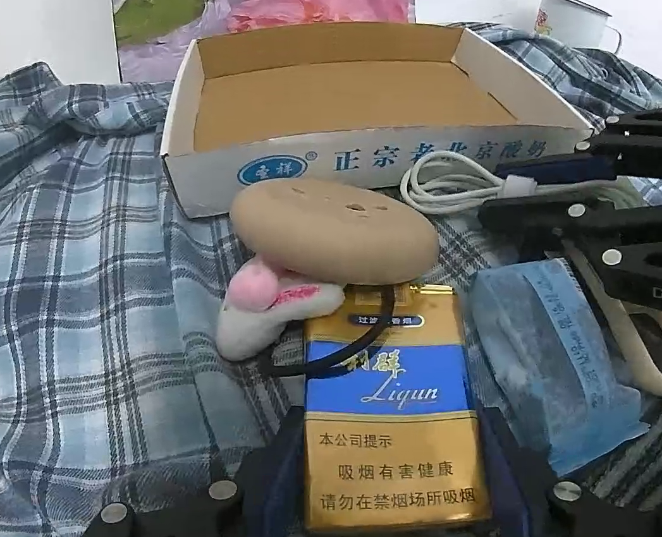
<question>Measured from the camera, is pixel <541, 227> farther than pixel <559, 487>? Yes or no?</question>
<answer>yes</answer>
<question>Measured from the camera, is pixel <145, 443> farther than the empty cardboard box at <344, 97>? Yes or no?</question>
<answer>no</answer>
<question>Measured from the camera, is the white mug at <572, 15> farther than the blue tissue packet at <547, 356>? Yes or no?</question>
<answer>yes</answer>
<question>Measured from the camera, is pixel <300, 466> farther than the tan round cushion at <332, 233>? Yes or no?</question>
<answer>no</answer>
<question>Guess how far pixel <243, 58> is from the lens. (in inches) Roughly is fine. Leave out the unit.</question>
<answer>11</answer>
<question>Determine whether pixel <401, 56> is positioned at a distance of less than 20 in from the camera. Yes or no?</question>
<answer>yes</answer>
